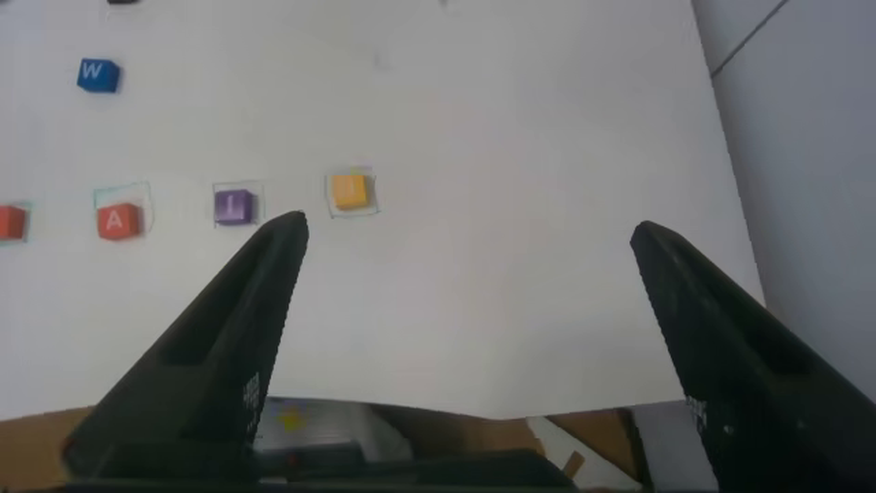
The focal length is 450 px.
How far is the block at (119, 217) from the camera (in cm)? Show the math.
True span: about 3.3 cm
Edge pixels: (119, 204), (119, 238)
Apparent span = 238 - 204 = 34 px
Depth = focal length * true span / apparent span = 450 * 3.3 / 34 = 43.7 cm
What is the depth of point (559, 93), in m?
0.43
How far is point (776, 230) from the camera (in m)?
0.40
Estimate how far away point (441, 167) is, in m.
0.42
